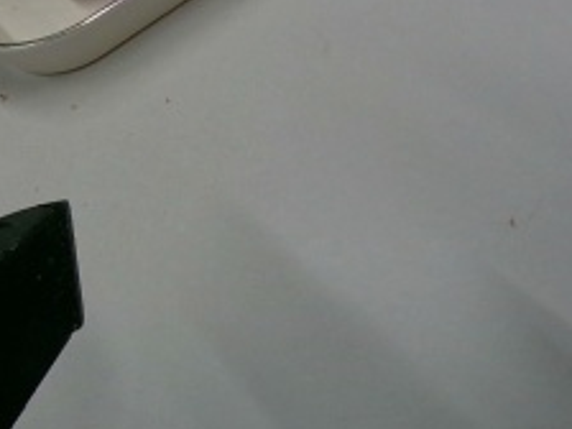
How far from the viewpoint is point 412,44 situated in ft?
0.532

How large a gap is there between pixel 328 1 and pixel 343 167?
67 millimetres

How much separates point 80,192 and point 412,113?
9.3 cm

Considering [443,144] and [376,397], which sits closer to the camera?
[376,397]

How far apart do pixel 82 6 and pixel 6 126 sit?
0.172 ft

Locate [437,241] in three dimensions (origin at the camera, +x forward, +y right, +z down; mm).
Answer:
(129, 35, 6)

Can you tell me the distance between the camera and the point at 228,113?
15.9 cm

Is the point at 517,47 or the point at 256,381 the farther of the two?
the point at 517,47

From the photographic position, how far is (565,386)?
0.358ft

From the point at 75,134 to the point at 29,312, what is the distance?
98 millimetres

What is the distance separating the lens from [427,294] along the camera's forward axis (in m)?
0.123

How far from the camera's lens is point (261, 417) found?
11.5 centimetres

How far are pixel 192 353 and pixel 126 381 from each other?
0.015m

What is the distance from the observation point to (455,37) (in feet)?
0.529

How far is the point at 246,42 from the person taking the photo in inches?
6.81

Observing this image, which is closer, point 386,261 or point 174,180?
point 386,261

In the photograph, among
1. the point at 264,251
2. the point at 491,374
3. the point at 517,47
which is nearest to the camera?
the point at 491,374

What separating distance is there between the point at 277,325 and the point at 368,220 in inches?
1.31

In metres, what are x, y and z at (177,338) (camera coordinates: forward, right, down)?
(0.126, -0.024, 0.027)

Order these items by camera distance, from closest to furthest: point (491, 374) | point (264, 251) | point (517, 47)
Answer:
point (491, 374)
point (264, 251)
point (517, 47)

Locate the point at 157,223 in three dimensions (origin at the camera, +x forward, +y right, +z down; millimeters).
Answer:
(143, -33, 2)

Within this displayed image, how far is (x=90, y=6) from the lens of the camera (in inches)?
7.45

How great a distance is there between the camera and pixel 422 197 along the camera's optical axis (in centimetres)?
13.5
